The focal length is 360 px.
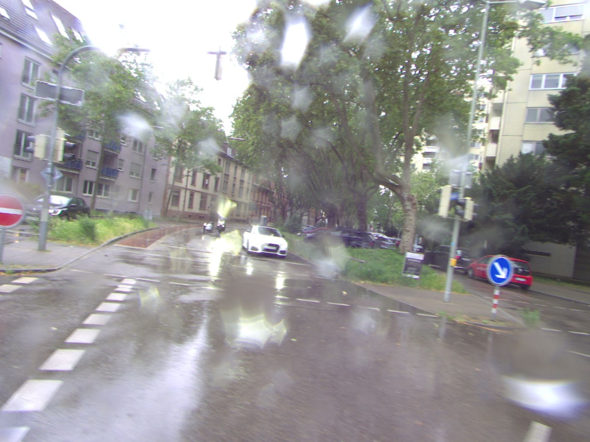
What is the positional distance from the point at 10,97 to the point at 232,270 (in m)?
28.0

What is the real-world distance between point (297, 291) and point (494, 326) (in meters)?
4.42

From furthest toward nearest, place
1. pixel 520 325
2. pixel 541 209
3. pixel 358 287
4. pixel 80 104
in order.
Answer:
pixel 541 209 > pixel 358 287 > pixel 80 104 > pixel 520 325

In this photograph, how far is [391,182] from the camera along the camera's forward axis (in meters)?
18.4

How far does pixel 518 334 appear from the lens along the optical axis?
24.2 ft

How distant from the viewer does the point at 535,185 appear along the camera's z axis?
995 inches

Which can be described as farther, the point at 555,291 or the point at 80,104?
the point at 555,291

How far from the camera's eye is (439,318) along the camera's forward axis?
26.8ft

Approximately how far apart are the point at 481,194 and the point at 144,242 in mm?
23251

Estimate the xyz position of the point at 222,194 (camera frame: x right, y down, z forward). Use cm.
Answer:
(-1298, -457, 6565)

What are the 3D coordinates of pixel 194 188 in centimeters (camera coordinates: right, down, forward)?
(-1534, -472, 5580)

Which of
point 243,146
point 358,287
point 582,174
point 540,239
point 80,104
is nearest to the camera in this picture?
point 80,104

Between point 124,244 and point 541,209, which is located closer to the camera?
point 124,244

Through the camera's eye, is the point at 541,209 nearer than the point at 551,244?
Yes

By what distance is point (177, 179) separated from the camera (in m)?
51.0

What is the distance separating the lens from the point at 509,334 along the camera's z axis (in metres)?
7.40

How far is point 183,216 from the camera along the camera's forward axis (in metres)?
53.2

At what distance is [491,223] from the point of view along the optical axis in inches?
1145

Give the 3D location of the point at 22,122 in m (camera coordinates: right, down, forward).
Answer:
(-21.16, -7.36, 28.84)

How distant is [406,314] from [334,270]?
3059 mm

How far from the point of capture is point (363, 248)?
60.0 ft

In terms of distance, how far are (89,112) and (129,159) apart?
52.5ft

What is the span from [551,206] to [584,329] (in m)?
19.2
